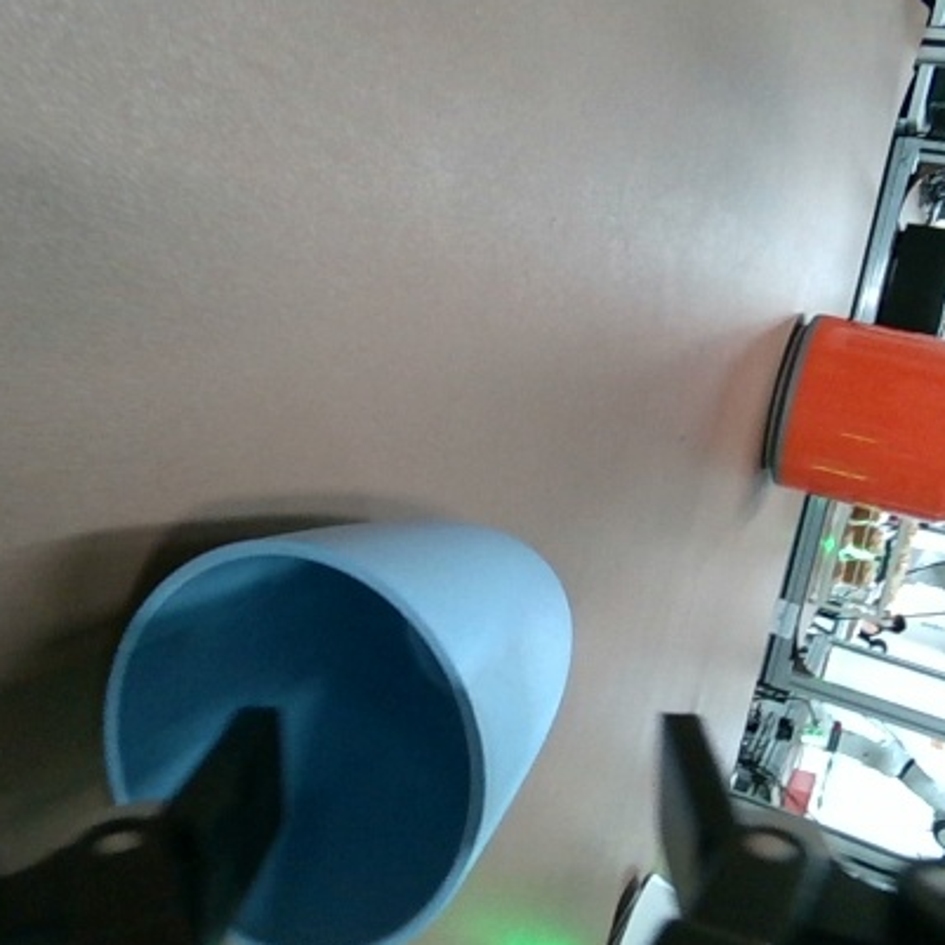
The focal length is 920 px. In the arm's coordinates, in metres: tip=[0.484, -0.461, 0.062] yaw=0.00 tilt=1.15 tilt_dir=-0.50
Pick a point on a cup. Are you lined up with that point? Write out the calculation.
Cup: at (451, 642)
Where the gripper would land if it went straight down: (470, 784)
Error right in the image ≈ 0.005 m, ignoring height (the point only appears left of the landing spot because of the viewpoint)
Error up in the image ≈ 0.028 m
Image right, in the arm's axes = (cos(yaw), sin(yaw)) = (cos(0.00), sin(0.00)) = (1.000, 0.000)
Image up, in the arm's axes = (-sin(yaw), cos(yaw)) = (0.000, 1.000)
Move = error right × image right + error up × image up = 0.005 × (1.000, 0.000) + 0.028 × (0.000, 1.000) = (0.005, 0.028) m
Goal = tip + move = (0.484, -0.461) + (0.005, 0.028) = (0.489, -0.433) m
Distance to move = √(0.005² + 0.028²) = 0.028 m
Lined up (within 0.02 m)? 0.028 ≥ 0.02, so no
